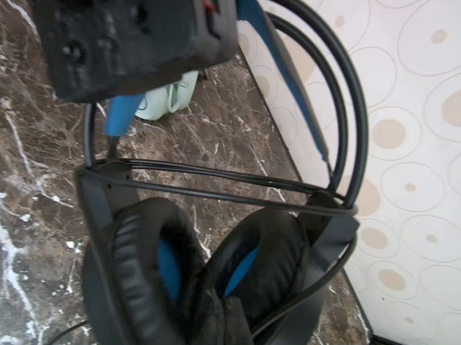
- the black headphones at [143, 261] sideways correction: 44 millimeters to the left.
- fingertips to the black headphones at [143, 261] along approach axis: 33 millimeters.
